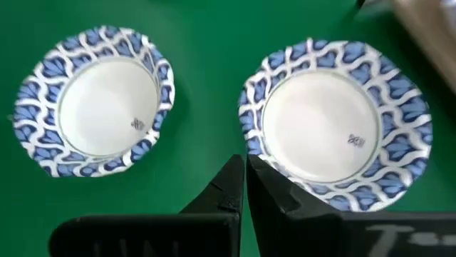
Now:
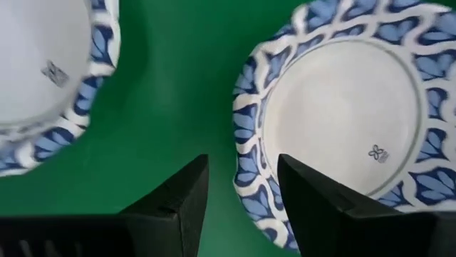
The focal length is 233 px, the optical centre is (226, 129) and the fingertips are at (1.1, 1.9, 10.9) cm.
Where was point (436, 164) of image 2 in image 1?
[394, 134]
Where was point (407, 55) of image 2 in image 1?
[344, 72]
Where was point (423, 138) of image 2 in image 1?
[381, 121]
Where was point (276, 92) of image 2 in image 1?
[267, 110]
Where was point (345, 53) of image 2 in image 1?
[307, 81]
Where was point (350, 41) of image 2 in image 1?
[307, 73]
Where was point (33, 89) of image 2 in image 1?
[125, 134]
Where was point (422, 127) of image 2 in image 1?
[378, 114]
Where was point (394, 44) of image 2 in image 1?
[333, 67]
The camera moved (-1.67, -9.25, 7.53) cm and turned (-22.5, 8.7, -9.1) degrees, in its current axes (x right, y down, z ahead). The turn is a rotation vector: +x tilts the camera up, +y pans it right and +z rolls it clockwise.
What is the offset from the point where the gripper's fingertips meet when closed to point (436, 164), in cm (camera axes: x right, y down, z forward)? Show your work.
In image 1: (394, 134)
Lens distortion: small
With the camera's turn undone = (394, 134) rotated by (22.5, -8.7, 9.1) degrees = (356, 66)
Parallax in y = 66 - 164 = -98 px
Pixels from centre = 66 - 129 = -63 px
Depth = (focal length · move down - pixels from centre · move ahead) / parallax = (233 · (-9.25) - (-63) · 7.53) / (-98) = (-2155.25 - (-474.39)) / (-98) = -1680.86 / (-98) = 17.2 cm
Right of the camera ≈ 15.7 cm
Down from the camera ≈ 2.6 cm
From the fingertips = (right, down, depth) - fingertips = (15.7, 2.6, 17.2) - (1.1, 1.9, 10.9) = (14.6, 0.7, 6.3) cm
Is that point where the fingertips would close? no
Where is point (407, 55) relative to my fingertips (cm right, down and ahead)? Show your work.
In image 1: (344, 72)
Lens distortion: small
With the camera's turn undone = (344, 72) rotated by (22.5, -8.7, 9.1) degrees = (334, -12)
Parallax in x = 334 - 407 = -73 px
Pixels from centre = 334 - 226 = 108 px
Depth = (focal length · move right - pixels from centre · move ahead) / parallax = (233 · (-1.67) - 108 · 7.53) / (-73) = (-389.11 - 813.24) / (-73) = -1202.35 / (-73) = 16.5 cm
Right of the camera ≈ 13.0 cm
Down from the camera ≈ -5.3 cm
From the fingertips = (right, down, depth) - fingertips = (13.0, -5.3, 16.5) - (1.1, 1.9, 10.9) = (11.9, -7.2, 5.6) cm
Is that point where the fingertips would close? no
